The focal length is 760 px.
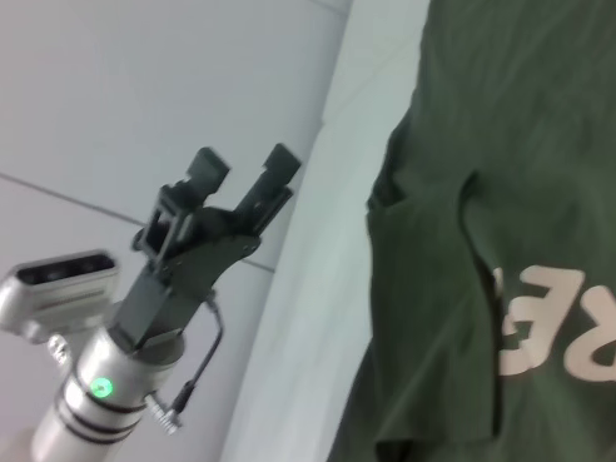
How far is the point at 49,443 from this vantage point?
1.799ft

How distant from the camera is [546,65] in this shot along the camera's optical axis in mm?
440

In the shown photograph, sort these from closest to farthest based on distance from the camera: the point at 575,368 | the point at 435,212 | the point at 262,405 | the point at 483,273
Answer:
the point at 575,368, the point at 483,273, the point at 435,212, the point at 262,405

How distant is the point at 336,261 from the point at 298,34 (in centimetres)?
44.4

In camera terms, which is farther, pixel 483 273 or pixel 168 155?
pixel 168 155

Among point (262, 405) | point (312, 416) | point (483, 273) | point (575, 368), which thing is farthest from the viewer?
point (262, 405)

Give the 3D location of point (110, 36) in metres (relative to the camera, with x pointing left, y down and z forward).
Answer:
(0.246, -0.243, 0.962)

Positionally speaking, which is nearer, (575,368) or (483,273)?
(575,368)

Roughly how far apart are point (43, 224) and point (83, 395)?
0.41 metres

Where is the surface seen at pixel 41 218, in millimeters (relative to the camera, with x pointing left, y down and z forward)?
(306, -15, 895)

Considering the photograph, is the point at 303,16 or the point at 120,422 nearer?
the point at 120,422

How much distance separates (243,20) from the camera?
3.368 feet

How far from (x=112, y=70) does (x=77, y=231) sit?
0.21 m

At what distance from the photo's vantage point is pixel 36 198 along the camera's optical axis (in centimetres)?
89.6

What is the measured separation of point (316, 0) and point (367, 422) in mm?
740

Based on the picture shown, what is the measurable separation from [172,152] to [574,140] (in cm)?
65.7

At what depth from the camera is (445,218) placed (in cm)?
45.9

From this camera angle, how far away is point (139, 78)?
3.163 feet

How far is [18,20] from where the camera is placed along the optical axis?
0.93 metres

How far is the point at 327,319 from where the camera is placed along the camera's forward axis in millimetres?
689

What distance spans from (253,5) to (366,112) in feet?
1.05

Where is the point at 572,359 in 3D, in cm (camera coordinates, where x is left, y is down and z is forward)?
(-10.9, 5.3, 31.2)

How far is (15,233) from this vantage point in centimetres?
88.2
